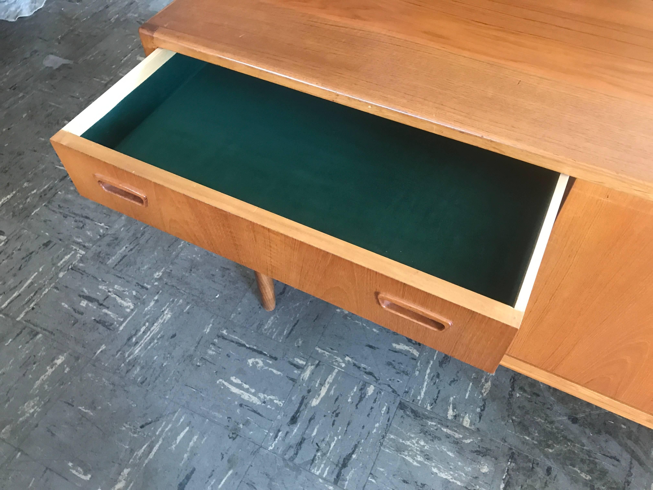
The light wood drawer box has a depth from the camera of 1.08 metres.
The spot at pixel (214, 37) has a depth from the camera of 1.01 metres.
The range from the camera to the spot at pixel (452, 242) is 1.03 metres.
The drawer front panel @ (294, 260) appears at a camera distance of 0.94 metres.
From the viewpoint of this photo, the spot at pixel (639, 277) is 0.94 metres away.
